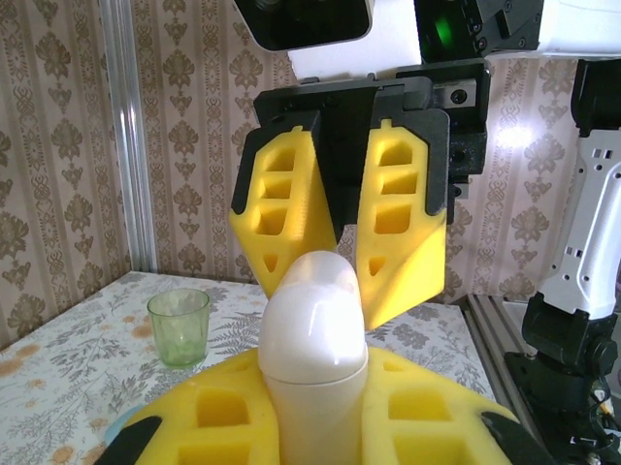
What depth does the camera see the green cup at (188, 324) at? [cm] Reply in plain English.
From the viewpoint of this photo, the green cup at (188, 324) is 50 centimeters away.
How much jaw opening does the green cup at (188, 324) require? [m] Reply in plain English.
To fit around the green cup at (188, 324), the fingers should spread 0.07 meters.
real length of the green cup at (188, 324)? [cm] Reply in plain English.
Measured end to end, the green cup at (188, 324) is approximately 11 centimeters.
